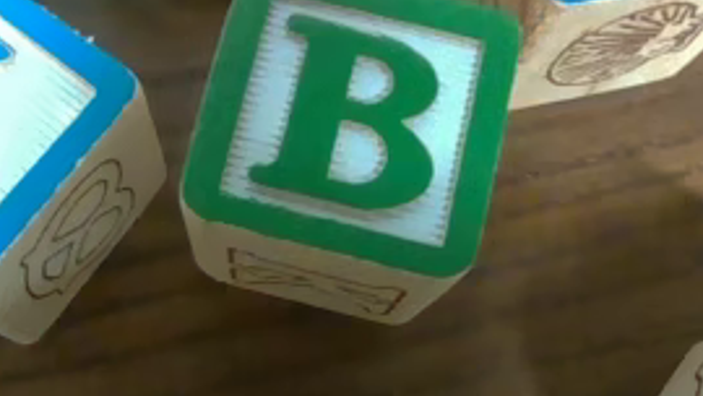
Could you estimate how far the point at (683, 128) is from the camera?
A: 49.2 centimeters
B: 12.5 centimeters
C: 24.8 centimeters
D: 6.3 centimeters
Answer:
B
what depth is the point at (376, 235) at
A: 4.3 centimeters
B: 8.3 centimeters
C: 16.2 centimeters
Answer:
B
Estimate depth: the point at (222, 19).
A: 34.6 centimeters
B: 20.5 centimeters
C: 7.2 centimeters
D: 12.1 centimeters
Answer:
D
